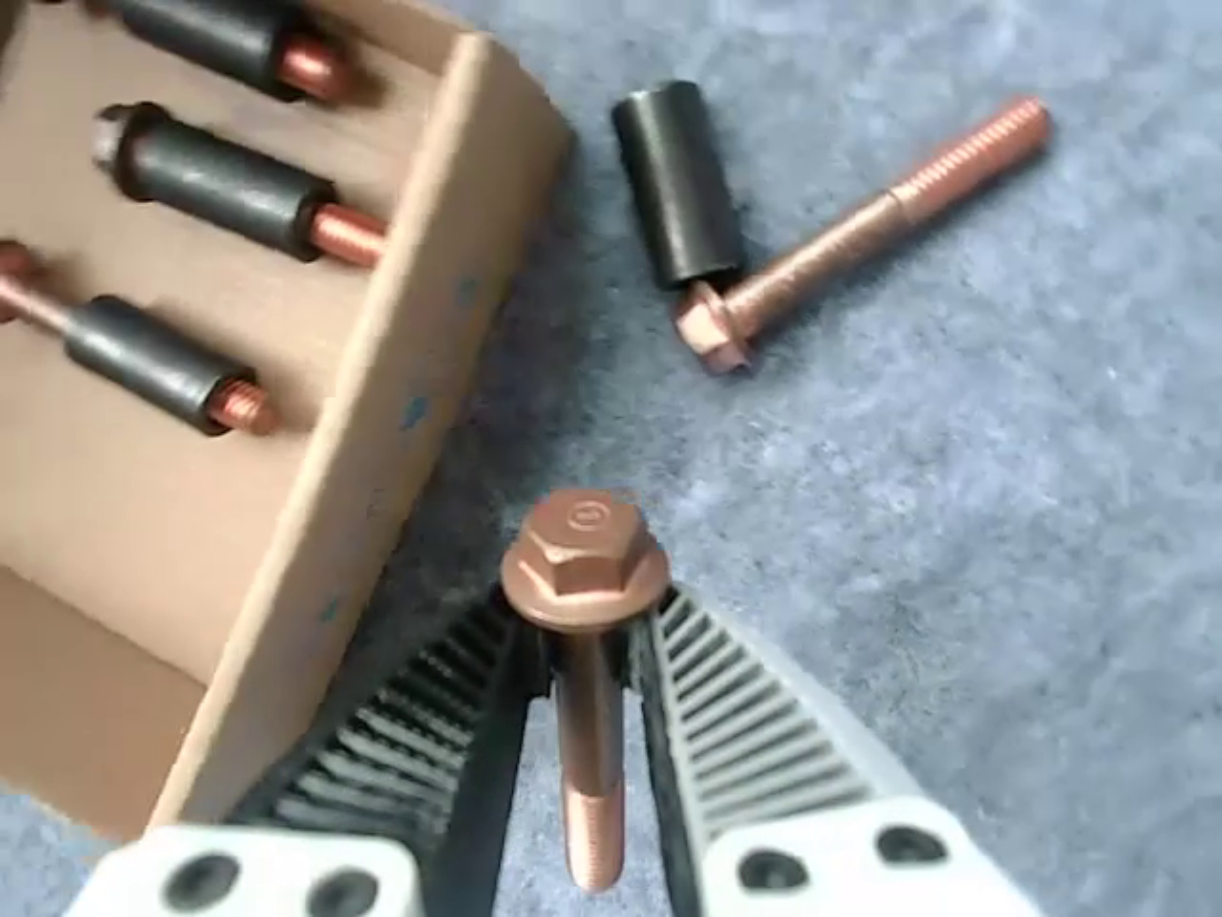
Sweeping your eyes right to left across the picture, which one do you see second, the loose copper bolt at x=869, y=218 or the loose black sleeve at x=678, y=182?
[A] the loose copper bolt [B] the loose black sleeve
[B] the loose black sleeve
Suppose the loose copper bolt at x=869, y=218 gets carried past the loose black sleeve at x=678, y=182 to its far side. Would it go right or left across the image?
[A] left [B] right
[A] left
